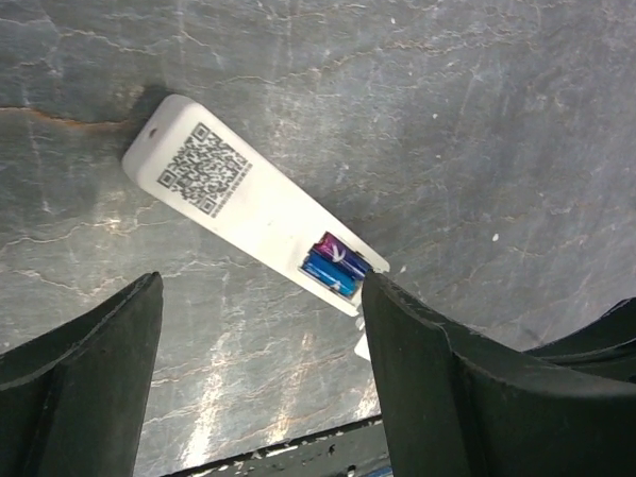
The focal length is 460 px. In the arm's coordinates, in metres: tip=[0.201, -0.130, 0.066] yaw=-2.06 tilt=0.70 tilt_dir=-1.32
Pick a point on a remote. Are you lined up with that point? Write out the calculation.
Remote: at (236, 196)
Spot straight below the gripper: (212, 240)
Gap right in the picture ≈ 0.011 m
Gap up in the picture ≈ 0.016 m
Picture right, in the arm's axes = (cos(yaw), sin(yaw)) = (cos(-2.06), sin(-2.06)) = (-0.470, -0.883)
Picture up, in the arm's axes = (-sin(yaw), cos(yaw)) = (0.883, -0.470)
Move = gap right * picture right + gap up * picture up = 0.011 * (-0.470, -0.883) + 0.016 * (0.883, -0.470) = (0.009, -0.017) m
New position = tip + move = (0.201, -0.130) + (0.009, -0.017) = (0.210, -0.147) m
Distance to move = sqrt(0.009^2 + (-0.017)^2) = 0.019 m
Lined up (within 0.02 m)? 0.019 < 0.02, so yes
